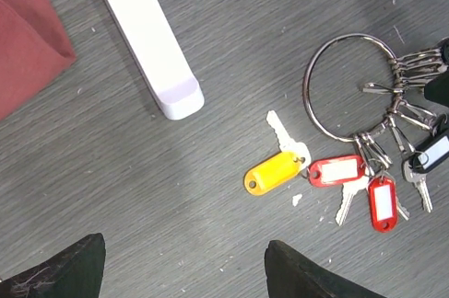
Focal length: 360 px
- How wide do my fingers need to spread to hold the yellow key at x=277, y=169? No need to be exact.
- The yellow key at x=277, y=169: about 22 millimeters.
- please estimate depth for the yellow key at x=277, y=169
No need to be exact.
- Its depth is about 279 millimeters.
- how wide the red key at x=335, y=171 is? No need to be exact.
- I'd estimate 22 millimeters.
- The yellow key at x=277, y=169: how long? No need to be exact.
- Maybe 48 millimeters.
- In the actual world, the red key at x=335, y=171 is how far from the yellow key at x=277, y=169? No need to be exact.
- Just about 50 millimeters.
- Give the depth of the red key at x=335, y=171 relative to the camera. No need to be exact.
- 289 millimeters.
